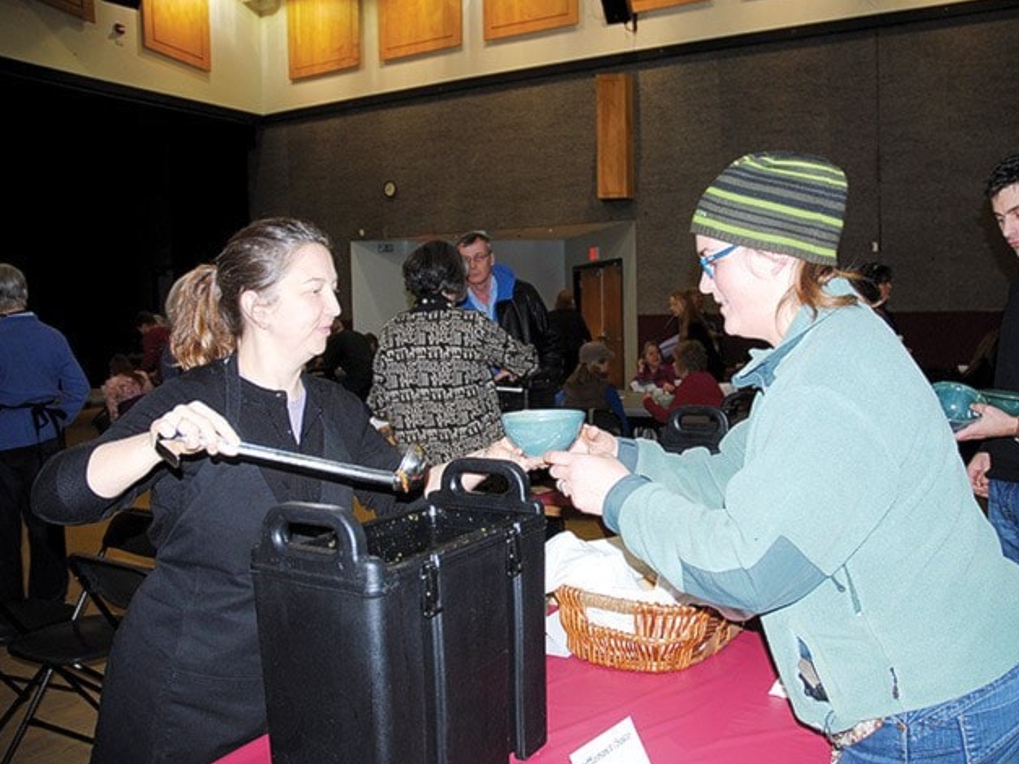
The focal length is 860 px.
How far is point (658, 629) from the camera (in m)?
1.54
